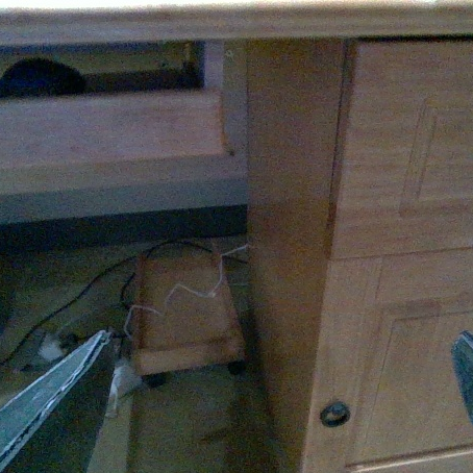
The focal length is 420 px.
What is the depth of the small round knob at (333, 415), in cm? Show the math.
Physical span ≈ 4.2 cm
Edge pixels: (324, 425), (345, 404)
Apparent span = √((345 - 324)² + (425 - 404)²) = 30 px
Distance = focal length · physical span / apparent span = 420 · 4.2 / 30 = 58.8 cm
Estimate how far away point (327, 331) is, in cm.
47.0
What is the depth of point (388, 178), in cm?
37.0
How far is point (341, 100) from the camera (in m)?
0.339
